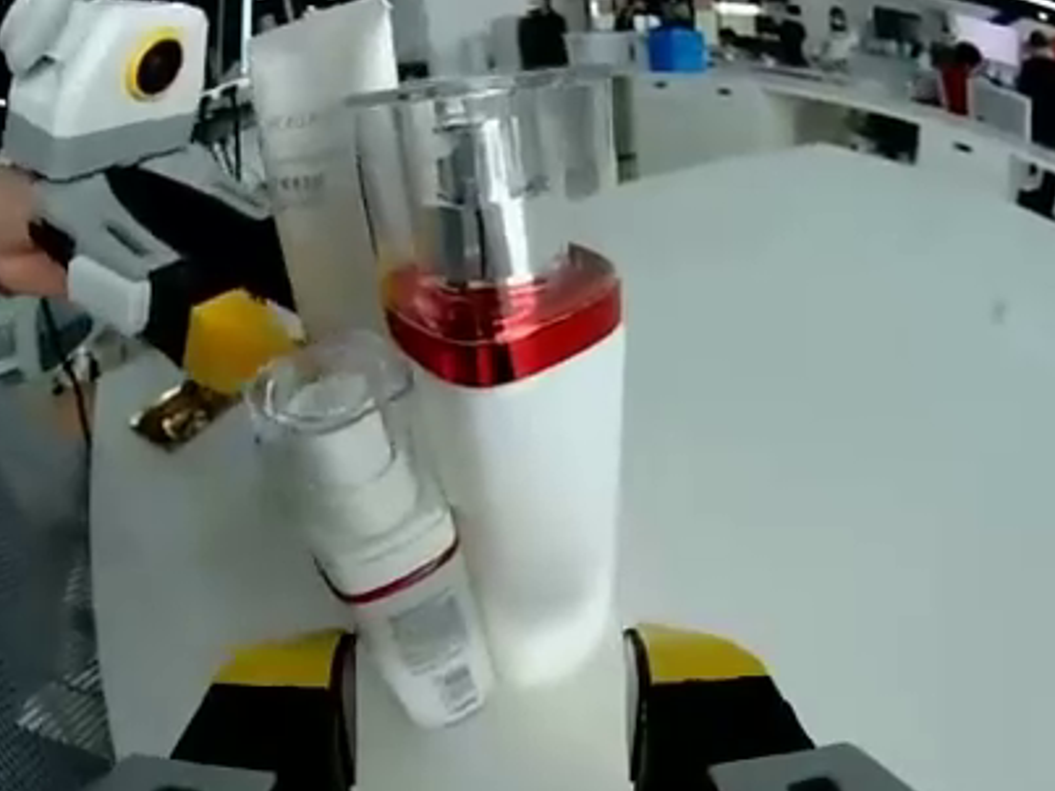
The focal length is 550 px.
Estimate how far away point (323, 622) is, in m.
0.18
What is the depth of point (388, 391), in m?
0.09
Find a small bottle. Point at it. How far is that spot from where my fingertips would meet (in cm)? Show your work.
Where the fingertips would meet: pixel (538, 618), depth ≈ 12.8 cm
Small bottle: pixel (325, 404), depth ≈ 8.7 cm
Forward = object depth - fingertip depth = 8.7 - 12.8 = -4.1 cm
Right of the fingertips ≈ -3.8 cm
Down from the fingertips ≈ -5.4 cm
Total distance = √(forward² + right² + down²) = √((-4.1)² + (-3.8)² + (-5.4)²) = 7.8 cm
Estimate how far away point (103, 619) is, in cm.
18.5
